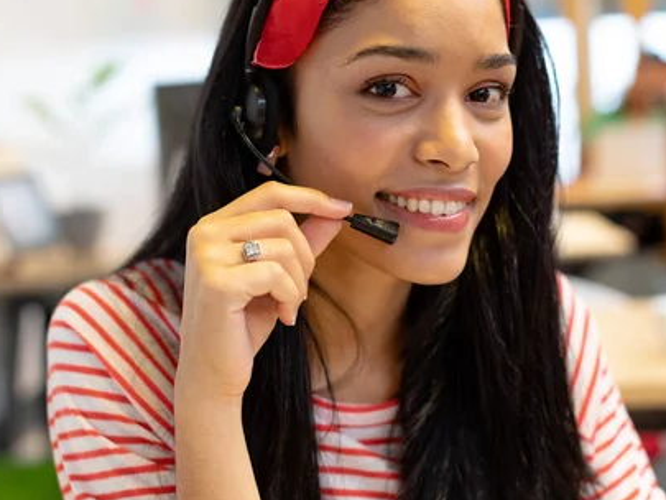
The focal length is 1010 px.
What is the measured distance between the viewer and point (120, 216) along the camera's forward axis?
611cm

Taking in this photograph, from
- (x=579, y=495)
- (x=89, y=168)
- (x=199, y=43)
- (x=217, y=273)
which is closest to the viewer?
(x=217, y=273)

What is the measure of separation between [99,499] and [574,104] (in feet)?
27.9

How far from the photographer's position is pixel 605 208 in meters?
5.29

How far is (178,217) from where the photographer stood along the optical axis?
1116 mm

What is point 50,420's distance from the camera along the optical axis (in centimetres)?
100

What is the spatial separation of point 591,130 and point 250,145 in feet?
17.4

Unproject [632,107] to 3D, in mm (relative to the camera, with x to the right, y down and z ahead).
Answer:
(1869, -888, 6307)

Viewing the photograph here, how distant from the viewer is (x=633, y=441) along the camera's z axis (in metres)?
1.15

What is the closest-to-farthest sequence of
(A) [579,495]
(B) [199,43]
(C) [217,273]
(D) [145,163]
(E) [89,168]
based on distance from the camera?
(C) [217,273]
(A) [579,495]
(E) [89,168]
(D) [145,163]
(B) [199,43]

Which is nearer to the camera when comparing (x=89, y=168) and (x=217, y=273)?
(x=217, y=273)

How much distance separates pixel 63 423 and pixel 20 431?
302 centimetres

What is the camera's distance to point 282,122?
1025mm

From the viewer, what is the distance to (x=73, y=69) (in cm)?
502

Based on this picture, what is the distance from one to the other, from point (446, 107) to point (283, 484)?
403mm

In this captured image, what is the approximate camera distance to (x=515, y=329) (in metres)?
1.14

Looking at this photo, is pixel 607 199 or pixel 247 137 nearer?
pixel 247 137

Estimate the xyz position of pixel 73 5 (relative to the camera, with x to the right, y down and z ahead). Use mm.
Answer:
(-1292, -1214, 5024)

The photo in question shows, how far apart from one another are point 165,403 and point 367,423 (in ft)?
0.73

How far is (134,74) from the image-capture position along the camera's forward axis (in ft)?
21.5

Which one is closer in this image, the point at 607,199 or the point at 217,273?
the point at 217,273

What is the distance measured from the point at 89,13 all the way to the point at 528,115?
15.3 ft

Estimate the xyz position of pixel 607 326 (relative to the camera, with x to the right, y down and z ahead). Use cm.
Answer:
(59, 16, 218)
